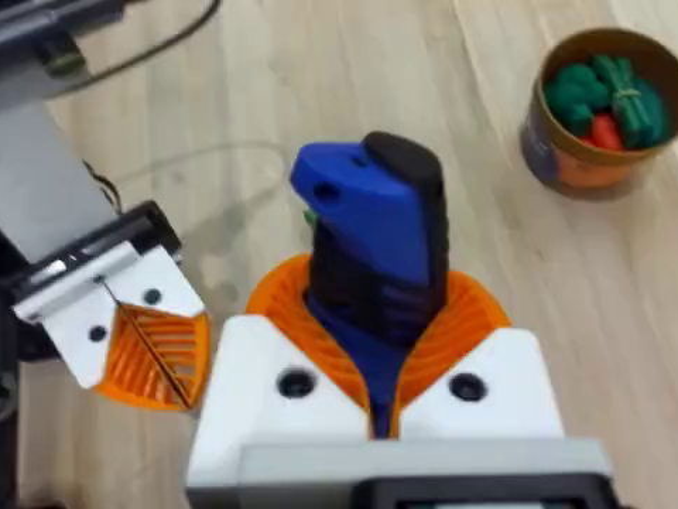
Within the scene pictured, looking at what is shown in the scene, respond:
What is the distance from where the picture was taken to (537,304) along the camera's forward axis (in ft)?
1.58

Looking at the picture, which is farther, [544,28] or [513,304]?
[544,28]

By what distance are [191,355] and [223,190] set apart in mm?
258

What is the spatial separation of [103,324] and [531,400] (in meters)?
0.28

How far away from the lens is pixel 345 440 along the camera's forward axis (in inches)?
4.27

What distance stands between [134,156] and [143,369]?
315mm

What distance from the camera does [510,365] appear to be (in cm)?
12.6

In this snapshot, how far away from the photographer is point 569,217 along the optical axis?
1.673 feet

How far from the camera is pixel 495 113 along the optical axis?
1.817ft

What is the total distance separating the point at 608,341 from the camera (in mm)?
469

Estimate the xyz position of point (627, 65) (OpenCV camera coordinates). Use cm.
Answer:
(27.7, -18.2, 48.0)

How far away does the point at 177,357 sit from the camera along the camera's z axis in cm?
32.0

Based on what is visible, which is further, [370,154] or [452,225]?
[452,225]

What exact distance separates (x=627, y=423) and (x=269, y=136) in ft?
1.46

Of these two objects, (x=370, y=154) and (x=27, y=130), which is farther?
(x=27, y=130)

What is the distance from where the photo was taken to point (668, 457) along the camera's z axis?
0.44m

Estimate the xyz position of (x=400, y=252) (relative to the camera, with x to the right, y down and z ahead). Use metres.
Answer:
(0.019, -0.001, 0.154)

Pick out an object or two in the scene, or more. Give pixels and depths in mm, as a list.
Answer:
- screwdriver (373, 233): 152 mm
- bucket (606, 105): 477 mm
